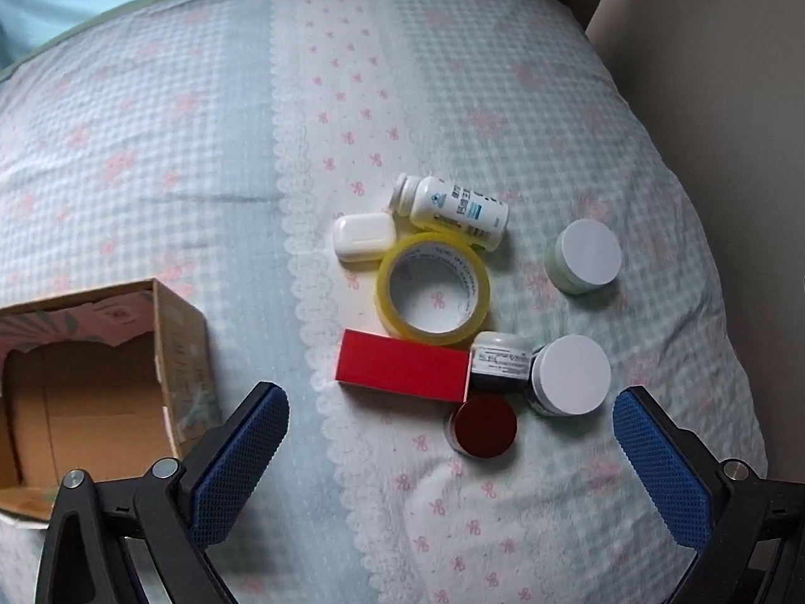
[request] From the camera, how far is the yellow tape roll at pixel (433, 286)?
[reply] Roughly 0.355 metres
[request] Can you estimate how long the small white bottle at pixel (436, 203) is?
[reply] Roughly 0.105 metres
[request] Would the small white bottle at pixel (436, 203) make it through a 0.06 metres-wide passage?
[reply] Yes
